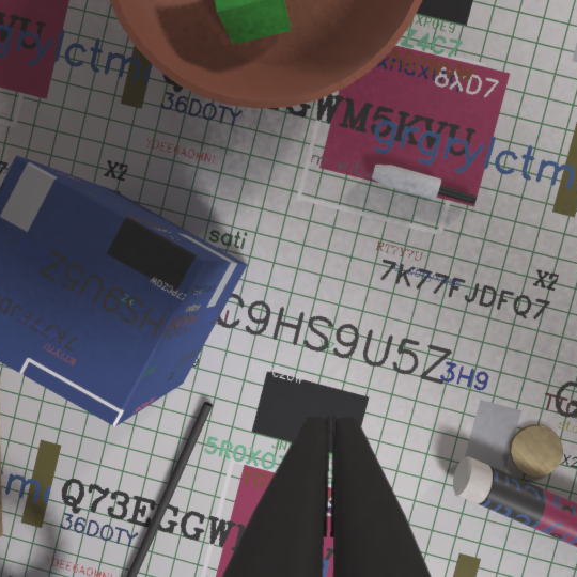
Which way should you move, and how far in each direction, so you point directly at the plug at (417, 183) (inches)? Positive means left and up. (-1.5, +1.6)
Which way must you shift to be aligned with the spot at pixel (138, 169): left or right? left
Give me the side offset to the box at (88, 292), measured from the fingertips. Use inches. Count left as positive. +3.3
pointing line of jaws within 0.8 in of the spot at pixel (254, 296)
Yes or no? No
